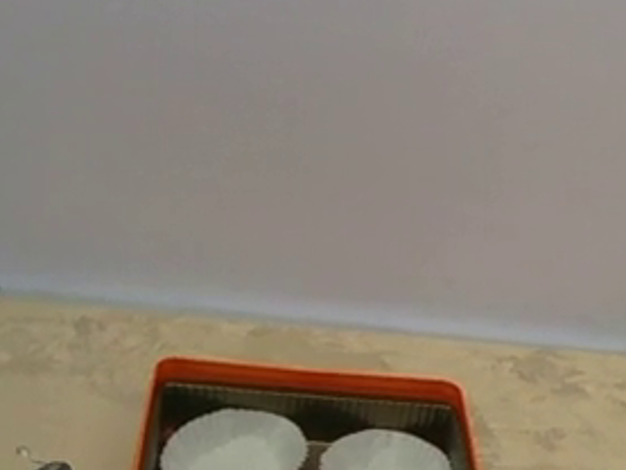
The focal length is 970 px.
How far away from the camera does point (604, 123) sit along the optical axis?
0.71 m

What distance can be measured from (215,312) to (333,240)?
0.11m

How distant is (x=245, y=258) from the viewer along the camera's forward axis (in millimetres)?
768

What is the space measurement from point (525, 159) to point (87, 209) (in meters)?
0.33

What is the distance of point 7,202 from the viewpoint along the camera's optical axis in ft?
2.46

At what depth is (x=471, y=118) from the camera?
707mm

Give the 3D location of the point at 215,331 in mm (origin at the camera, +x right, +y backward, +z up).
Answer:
(-71, -748, -74)

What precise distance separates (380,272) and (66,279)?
24.2 centimetres

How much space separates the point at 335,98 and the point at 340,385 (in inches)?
8.14

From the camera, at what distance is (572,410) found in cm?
71.6

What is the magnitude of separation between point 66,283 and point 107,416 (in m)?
0.16

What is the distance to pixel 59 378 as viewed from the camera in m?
0.68

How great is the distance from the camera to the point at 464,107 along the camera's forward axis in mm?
704

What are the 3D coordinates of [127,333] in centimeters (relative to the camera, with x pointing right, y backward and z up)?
(-13.3, -73.3, -7.3)

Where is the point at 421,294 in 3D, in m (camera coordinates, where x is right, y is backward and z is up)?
(0.089, -0.782, -0.049)

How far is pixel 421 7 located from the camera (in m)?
0.67

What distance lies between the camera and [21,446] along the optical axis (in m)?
0.62

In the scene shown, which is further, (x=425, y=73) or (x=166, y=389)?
(x=425, y=73)

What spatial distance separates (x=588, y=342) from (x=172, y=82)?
396 millimetres
